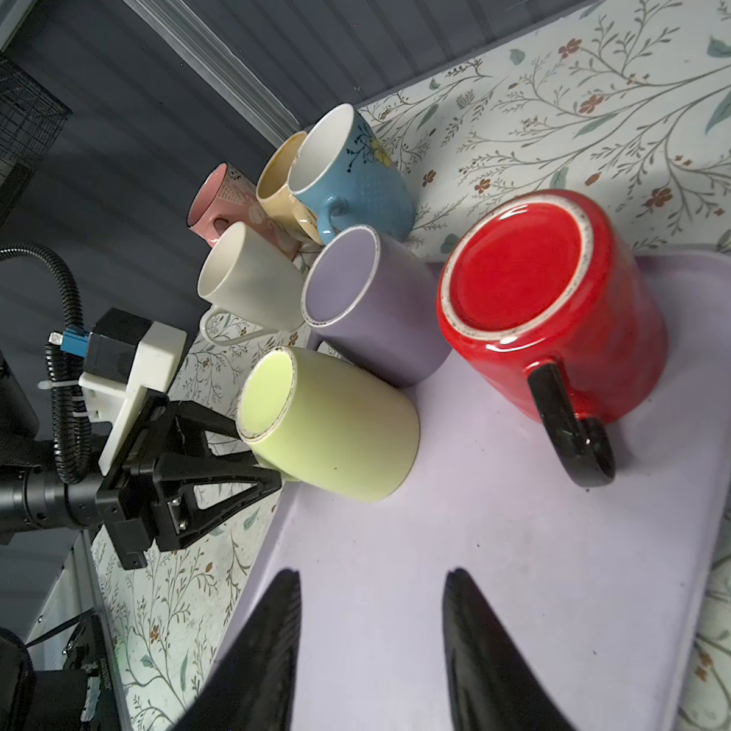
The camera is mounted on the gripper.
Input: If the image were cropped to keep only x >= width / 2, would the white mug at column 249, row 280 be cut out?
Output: yes
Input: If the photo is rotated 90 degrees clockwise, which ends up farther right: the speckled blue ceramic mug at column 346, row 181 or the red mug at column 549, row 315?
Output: the speckled blue ceramic mug
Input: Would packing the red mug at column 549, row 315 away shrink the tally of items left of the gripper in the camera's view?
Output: no
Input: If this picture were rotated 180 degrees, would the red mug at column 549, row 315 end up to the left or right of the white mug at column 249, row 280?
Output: left
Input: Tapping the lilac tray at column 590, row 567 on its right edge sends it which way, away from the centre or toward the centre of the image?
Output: toward the centre
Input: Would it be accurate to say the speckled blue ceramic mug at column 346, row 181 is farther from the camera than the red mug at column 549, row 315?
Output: yes
